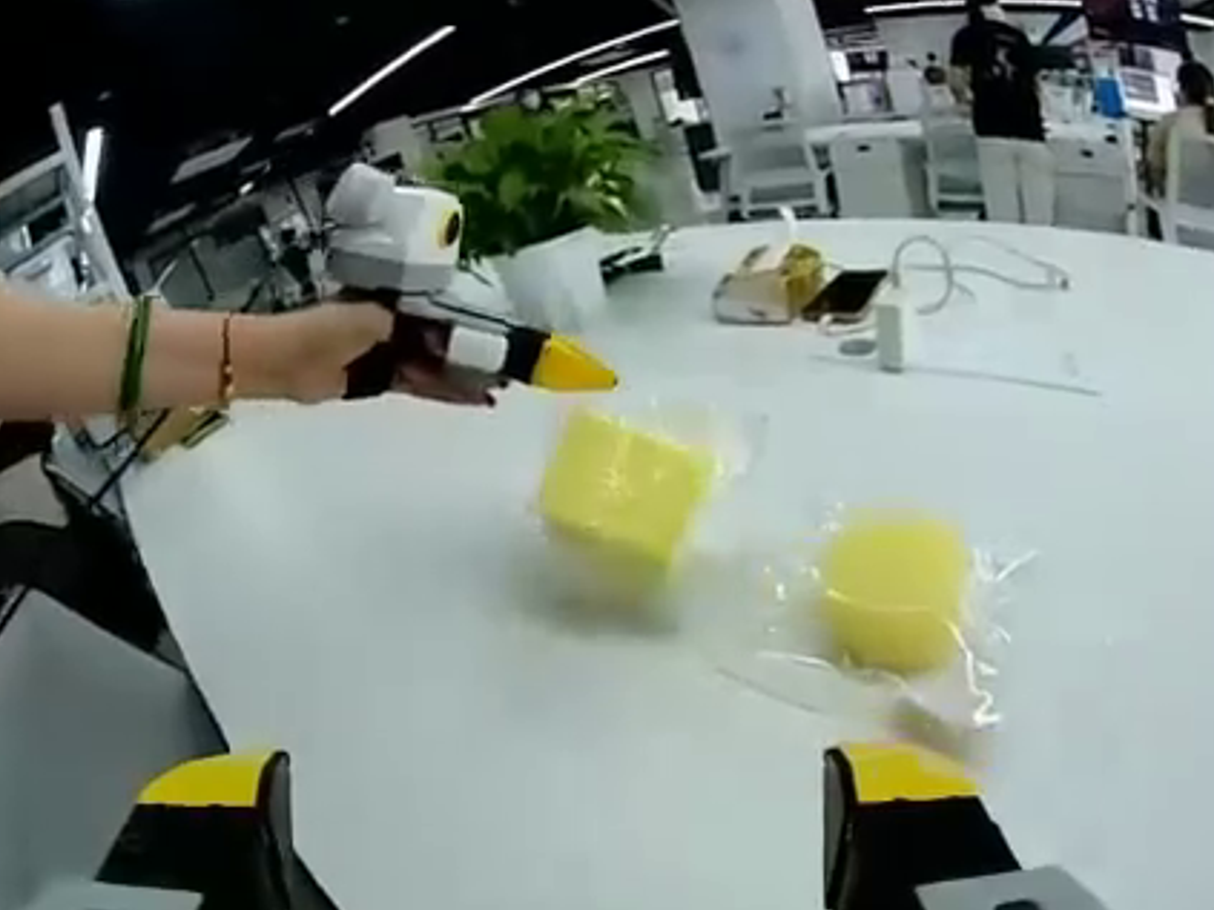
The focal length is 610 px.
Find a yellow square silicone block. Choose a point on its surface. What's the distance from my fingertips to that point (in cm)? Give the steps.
Where the fingertips would meet: pixel (604, 740), depth ≈ 12.8 cm
Yellow square silicone block: pixel (627, 483), depth ≈ 34.5 cm
Ahead = object depth - fingertip depth = 34.5 - 12.8 = 21.7 cm
Right of the fingertips ≈ 3.0 cm
Down from the fingertips ≈ -6.1 cm
Distance = √(ahead² + right² + down²) = √(21.7² + 3.0² + (-6.1)²) = 22.7 cm
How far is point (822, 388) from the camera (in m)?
0.485
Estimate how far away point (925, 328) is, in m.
0.517
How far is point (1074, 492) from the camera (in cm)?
28.1
